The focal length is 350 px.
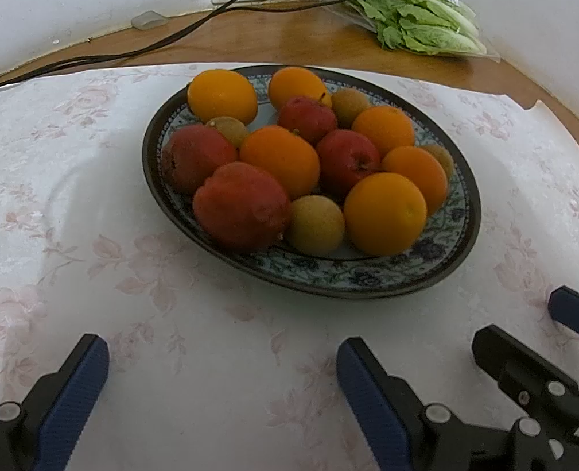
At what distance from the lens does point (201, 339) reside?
0.12 meters

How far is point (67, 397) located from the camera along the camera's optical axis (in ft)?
0.23

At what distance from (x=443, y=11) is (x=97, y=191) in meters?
0.45

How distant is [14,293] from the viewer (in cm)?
11.2

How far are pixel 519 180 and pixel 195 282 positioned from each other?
23.7 centimetres

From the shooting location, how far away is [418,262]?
5.63 inches

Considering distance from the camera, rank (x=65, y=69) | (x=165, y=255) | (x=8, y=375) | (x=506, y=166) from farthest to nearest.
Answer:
(x=65, y=69)
(x=506, y=166)
(x=165, y=255)
(x=8, y=375)

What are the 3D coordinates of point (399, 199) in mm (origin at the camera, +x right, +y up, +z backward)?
(42, 13, -129)

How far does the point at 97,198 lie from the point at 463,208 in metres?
0.18

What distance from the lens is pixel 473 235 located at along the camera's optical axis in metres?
0.15

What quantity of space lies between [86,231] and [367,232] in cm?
12.0

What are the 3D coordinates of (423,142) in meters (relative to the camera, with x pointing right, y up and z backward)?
(0.085, 0.057, -0.204)

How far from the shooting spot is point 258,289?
0.14m

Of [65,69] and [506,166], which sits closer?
[506,166]

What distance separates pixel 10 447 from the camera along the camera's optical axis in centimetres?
4.5

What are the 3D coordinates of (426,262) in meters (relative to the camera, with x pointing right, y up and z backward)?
(0.059, -0.011, -0.141)

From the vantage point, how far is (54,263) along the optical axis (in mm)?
125

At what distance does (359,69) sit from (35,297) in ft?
1.03

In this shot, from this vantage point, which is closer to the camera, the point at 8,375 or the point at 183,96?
the point at 8,375

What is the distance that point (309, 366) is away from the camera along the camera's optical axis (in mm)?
119

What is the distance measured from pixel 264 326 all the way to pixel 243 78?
0.13 metres

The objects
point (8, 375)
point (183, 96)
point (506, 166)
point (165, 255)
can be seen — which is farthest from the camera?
point (506, 166)

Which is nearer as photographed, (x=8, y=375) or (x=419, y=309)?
(x=8, y=375)
